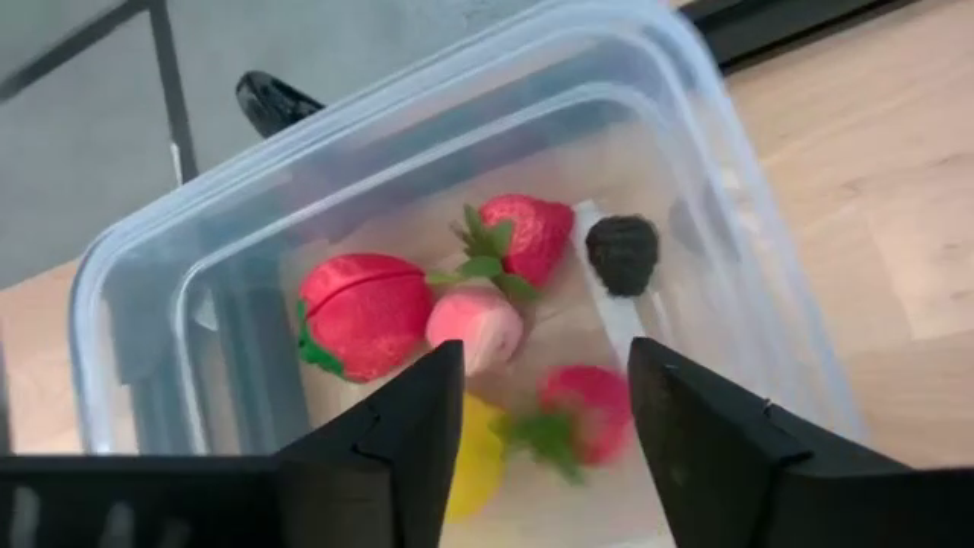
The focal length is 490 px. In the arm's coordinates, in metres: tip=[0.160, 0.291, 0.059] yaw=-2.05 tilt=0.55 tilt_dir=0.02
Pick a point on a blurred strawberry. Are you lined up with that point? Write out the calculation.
Blurred strawberry: at (586, 414)
Going straight down, the gripper lands at: (578, 356)
Offset right in the picture ~ 0.003 m
Offset up in the picture ~ -0.020 m
Picture right, in the arm's axes = (cos(yaw), sin(yaw)) = (cos(-2.05), sin(-2.05)) = (-0.461, -0.887)
Picture up, in the arm's axes = (-sin(yaw), cos(yaw)) = (0.887, -0.461)
Move = offset right * picture right + offset up * picture up = 0.003 * (-0.461, -0.887) + (-0.020) * (0.887, -0.461) = (-0.019, 0.007) m
Goal = tip + move = (0.160, 0.291) + (-0.019, 0.007) = (0.141, 0.298) m
Distance to move = sqrt((-0.019)**2 + 0.007**2) = 0.02025 m
Lined up (within 0.02 m)? 0.02025 >= 0.02, so no
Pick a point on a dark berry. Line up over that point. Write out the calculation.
Dark berry: at (623, 250)
Going straight down, the gripper lands at: (578, 356)
Offset right in the picture ~ 0.018 m
Offset up in the picture ~ 0.035 m
Picture right, in the arm's axes = (cos(yaw), sin(yaw)) = (cos(-2.05), sin(-2.05)) = (-0.461, -0.887)
Picture up, in the arm's axes = (-sin(yaw), cos(yaw)) = (0.887, -0.461)
Move = offset right * picture right + offset up * picture up = 0.018 * (-0.461, -0.887) + 0.035 * (0.887, -0.461) = (0.023, -0.032) m
Goal = tip + move = (0.160, 0.291) + (0.023, -0.032) = (0.183, 0.259) m
Distance to move = sqrt(0.023**2 + (-0.032)**2) = 0.039 m
Lined up before moving (within 0.02 m)? 0.039 >= 0.02, so no
